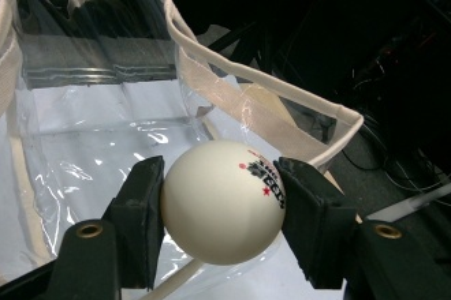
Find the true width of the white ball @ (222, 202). Approx. 36 mm
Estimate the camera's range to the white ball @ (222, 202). Approx. 80 mm
